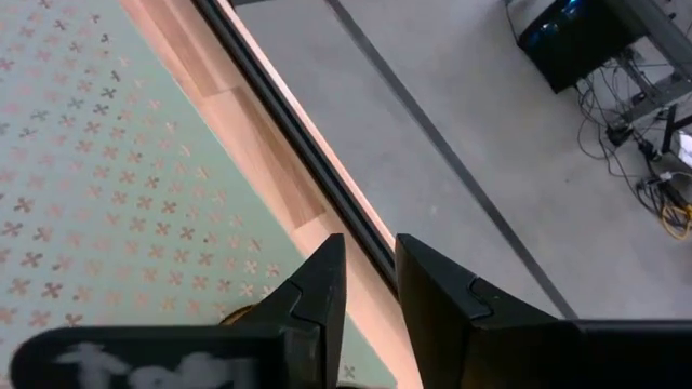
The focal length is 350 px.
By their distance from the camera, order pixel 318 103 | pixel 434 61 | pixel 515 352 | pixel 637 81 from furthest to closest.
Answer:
pixel 637 81
pixel 434 61
pixel 318 103
pixel 515 352

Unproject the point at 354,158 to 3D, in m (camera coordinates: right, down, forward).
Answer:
(0.041, -0.161, 1.549)

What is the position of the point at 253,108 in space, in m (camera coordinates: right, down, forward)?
(-0.100, -0.095, 0.388)

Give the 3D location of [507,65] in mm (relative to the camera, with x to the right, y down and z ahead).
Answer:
(1066, -849, 2290)

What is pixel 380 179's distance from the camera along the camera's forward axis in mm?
1559

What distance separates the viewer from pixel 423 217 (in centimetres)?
156.4

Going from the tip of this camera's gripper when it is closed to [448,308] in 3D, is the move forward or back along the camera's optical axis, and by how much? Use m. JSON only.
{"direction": "back", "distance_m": 0.040}

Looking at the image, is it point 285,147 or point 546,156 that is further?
point 546,156

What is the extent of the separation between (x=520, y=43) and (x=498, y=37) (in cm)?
21.5

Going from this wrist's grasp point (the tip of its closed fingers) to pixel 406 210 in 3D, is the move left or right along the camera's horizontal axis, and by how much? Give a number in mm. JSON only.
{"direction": "right", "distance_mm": 257}

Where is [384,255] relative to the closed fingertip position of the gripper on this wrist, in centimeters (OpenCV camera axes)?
(3.0, 4.4, 25.3)

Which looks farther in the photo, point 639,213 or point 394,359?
point 639,213

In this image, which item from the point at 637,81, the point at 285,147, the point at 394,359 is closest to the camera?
the point at 394,359

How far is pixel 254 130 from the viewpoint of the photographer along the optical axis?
14.89 inches

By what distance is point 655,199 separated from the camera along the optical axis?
92.24 inches

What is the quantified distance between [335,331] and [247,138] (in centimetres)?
32.6

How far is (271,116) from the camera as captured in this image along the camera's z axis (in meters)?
0.393

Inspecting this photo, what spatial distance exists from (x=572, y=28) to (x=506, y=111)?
766 mm

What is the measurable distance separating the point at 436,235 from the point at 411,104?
697 mm

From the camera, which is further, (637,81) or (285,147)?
(637,81)

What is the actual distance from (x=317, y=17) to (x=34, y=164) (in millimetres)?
1852

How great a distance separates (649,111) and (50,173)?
3.250m

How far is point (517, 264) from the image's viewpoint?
5.452 feet

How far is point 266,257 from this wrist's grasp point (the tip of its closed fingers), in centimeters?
9.9

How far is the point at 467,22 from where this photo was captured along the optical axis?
90.20 inches

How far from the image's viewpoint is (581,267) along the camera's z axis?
181.5cm

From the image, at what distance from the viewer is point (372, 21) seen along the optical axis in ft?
6.392
